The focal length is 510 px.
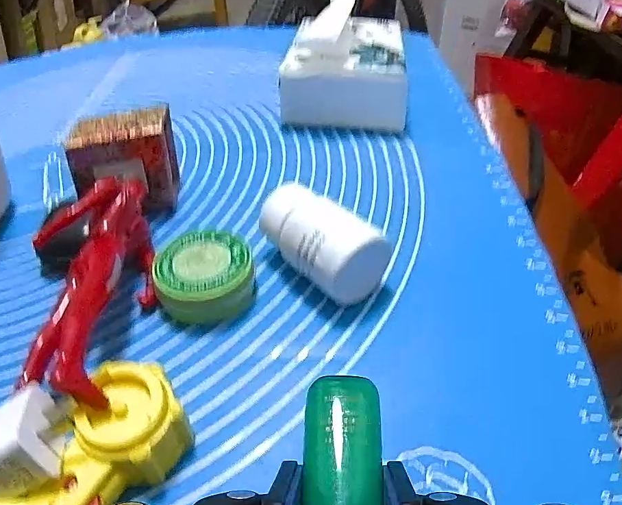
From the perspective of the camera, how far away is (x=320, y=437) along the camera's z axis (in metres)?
0.13

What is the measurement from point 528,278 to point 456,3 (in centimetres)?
129.9

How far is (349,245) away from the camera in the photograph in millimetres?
219

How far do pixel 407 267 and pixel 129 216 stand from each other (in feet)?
0.47

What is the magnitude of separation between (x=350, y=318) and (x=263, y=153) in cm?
15.7

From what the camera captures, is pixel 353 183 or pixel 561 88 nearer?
pixel 353 183

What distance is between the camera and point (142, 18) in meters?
1.67

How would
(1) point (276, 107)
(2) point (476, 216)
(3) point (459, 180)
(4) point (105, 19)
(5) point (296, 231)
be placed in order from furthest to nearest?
1. (4) point (105, 19)
2. (1) point (276, 107)
3. (3) point (459, 180)
4. (2) point (476, 216)
5. (5) point (296, 231)

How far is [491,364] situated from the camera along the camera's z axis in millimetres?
215

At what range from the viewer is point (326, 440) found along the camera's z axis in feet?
0.41

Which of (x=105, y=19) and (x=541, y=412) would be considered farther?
(x=105, y=19)

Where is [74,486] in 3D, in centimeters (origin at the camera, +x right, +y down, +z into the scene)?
(-8.7, 7.9, 15.6)

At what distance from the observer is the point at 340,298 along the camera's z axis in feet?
0.75

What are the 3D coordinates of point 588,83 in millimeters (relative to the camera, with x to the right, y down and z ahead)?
(533, -364, 876)

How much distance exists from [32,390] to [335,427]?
0.379ft

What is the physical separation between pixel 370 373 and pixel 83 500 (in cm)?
12.6

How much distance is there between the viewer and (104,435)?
0.16 m

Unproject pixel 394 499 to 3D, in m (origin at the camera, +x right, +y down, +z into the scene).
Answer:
(0.018, 0.053, 0.100)

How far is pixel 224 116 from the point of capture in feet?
1.30

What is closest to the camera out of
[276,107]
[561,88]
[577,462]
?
[577,462]

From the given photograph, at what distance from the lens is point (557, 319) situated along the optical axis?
0.24 metres

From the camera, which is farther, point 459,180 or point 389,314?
point 459,180

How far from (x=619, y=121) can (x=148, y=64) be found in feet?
2.27
